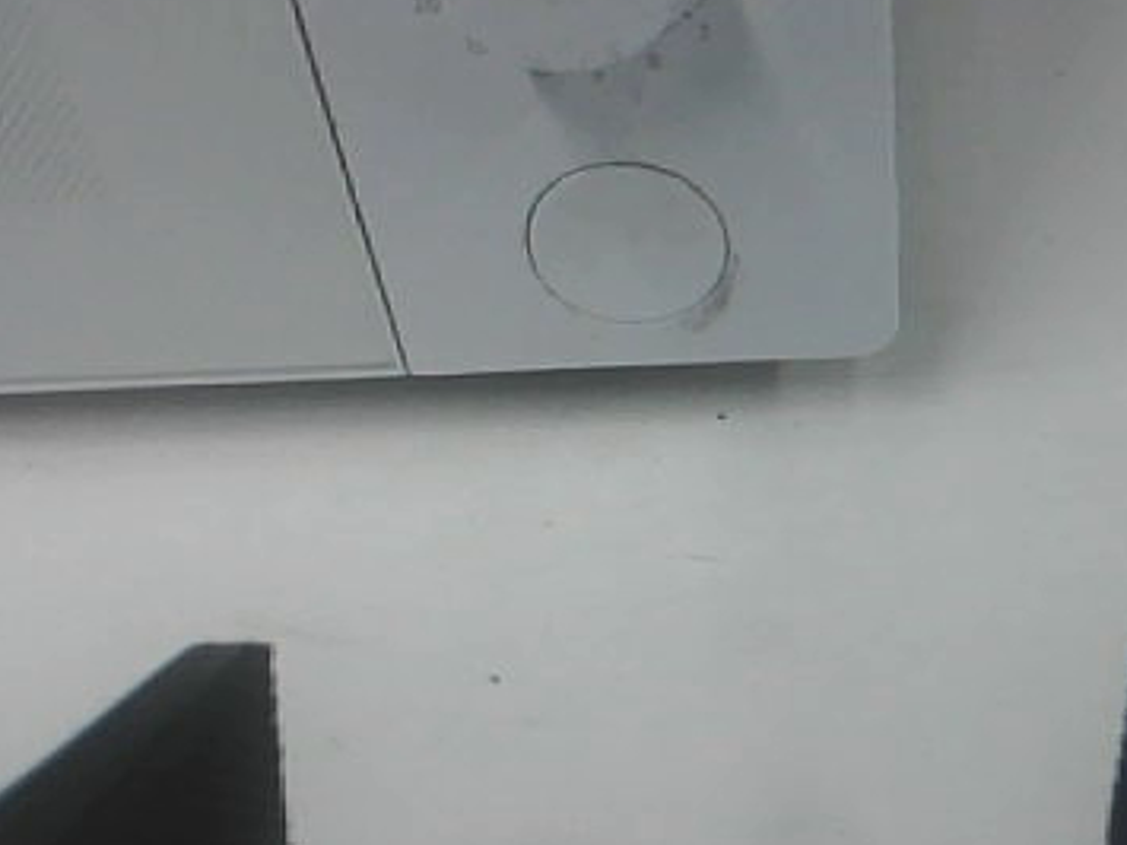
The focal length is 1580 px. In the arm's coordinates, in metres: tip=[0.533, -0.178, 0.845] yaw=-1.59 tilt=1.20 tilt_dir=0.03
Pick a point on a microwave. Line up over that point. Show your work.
Microwave: pixel (173, 11)
Where the gripper would land: below the image
Gap right in the image ≈ -0.082 m
Gap up in the image ≈ 0.157 m
Image right, in the arm's axes = (cos(yaw), sin(yaw)) = (cos(-1.59), sin(-1.59)) = (-0.019, -1.000)
Image up, in the arm's axes = (-sin(yaw), cos(yaw)) = (1.000, -0.019)
Move = gap right × image right + gap up × image up = -0.082 × (-0.019, -1.000) + 0.157 × (1.000, -0.019) = (0.159, 0.079) m
New position = tip + move = (0.533, -0.178) + (0.159, 0.079) = (0.692, -0.099) m
Distance to move = √(0.159² + 0.079²) = 0.178 m
Already lined up (within 0.02 m)? 0.178 ≥ 0.02, so no
